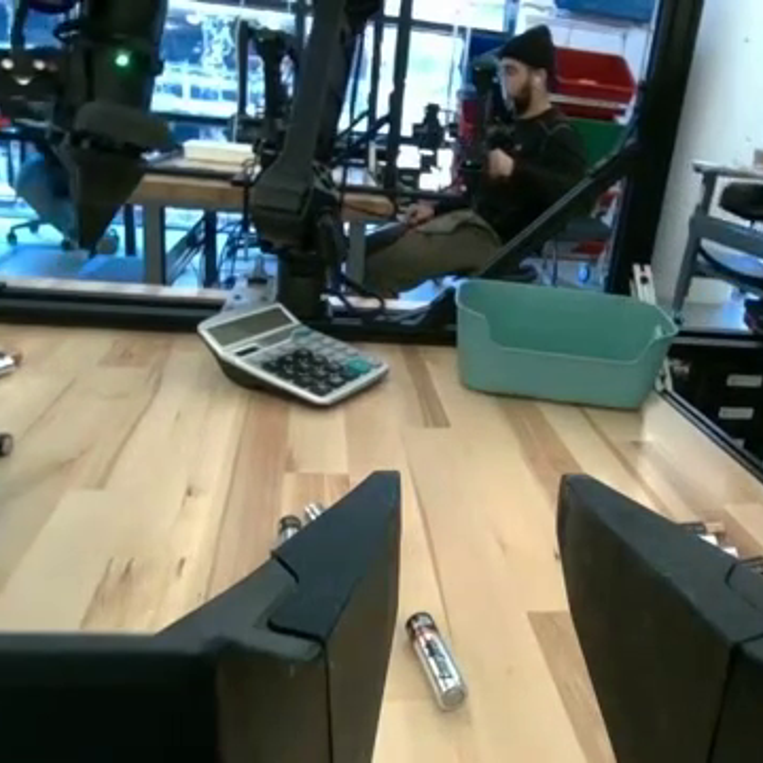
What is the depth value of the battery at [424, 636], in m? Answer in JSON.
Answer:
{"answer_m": 0.321}
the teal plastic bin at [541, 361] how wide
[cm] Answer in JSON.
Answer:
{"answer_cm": 18.7}
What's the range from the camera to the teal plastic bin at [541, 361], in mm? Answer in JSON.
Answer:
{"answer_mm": 613}
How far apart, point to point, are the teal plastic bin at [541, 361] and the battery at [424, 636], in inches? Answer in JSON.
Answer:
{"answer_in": 13.4}
